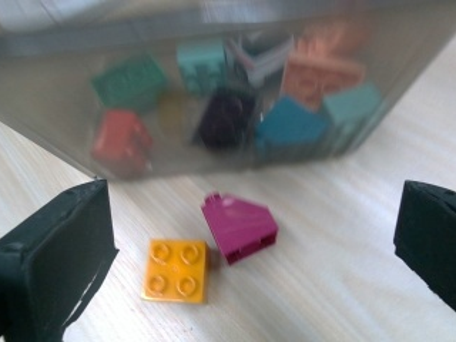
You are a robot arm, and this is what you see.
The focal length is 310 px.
### For the log: distance between the orange two-by-two brick seen at (175, 271) and the magenta sloped brick seen at (241, 227)? Use meters. Answer in JSON.
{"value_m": 0.042}

### Am I right that the orange two-by-two brick seen at (175, 271) is wider than 0.02 m? Answer in JSON.
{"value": true}

